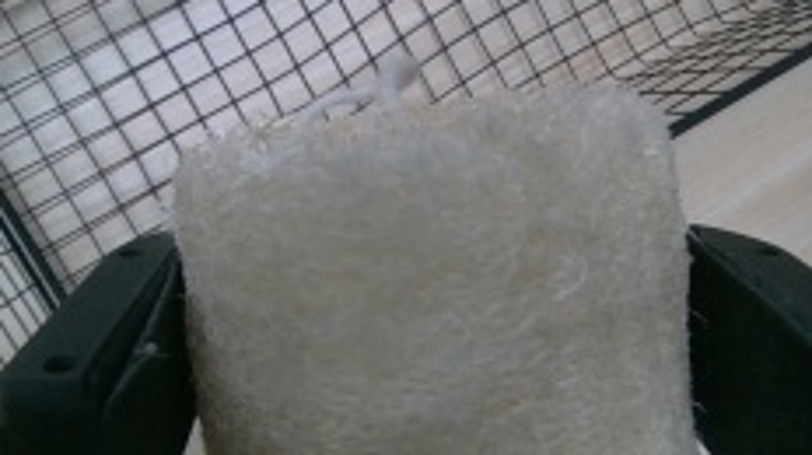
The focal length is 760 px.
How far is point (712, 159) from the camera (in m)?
0.30
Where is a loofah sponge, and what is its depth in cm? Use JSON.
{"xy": [435, 253], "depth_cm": 7.4}
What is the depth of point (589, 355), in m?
0.08
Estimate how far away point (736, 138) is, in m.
0.30
